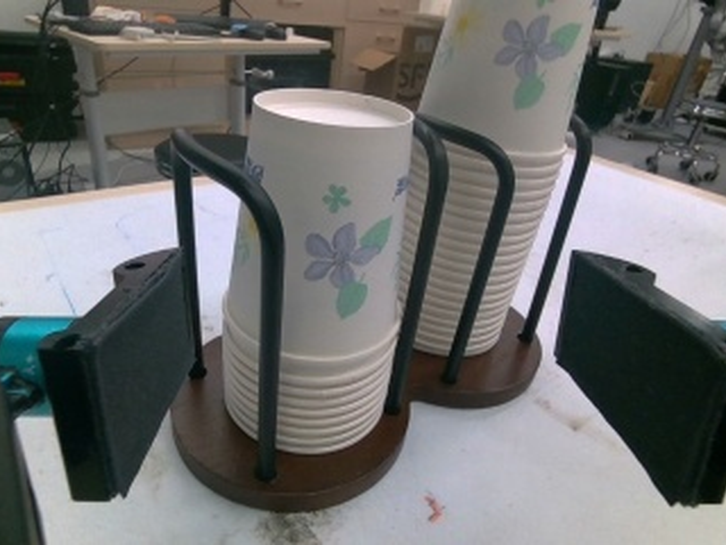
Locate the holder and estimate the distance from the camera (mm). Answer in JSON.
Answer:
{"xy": [305, 478], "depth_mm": 188}

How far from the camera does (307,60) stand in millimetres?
2753

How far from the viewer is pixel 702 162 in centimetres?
324.4

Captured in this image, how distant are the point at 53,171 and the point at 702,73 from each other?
14.325 feet

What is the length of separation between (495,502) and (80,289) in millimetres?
259

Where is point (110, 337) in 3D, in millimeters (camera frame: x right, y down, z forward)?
(-36, 9, 68)

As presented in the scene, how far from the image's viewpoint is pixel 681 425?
7.5cm

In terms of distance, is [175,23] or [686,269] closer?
[686,269]

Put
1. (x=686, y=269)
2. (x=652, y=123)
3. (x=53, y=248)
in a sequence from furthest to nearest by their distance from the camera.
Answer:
1. (x=652, y=123)
2. (x=686, y=269)
3. (x=53, y=248)

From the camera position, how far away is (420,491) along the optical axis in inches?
8.00

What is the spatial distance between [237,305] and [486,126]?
122mm

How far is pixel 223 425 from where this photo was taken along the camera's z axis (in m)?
0.203

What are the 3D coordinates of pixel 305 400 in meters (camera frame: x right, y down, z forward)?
(-0.022, 0.048, 0.182)

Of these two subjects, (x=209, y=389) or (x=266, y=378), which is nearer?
(x=266, y=378)

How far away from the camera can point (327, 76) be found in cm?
287.3

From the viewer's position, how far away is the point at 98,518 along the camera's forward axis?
0.568 ft

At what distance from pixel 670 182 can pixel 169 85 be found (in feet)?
5.586

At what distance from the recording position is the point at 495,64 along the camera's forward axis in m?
0.194
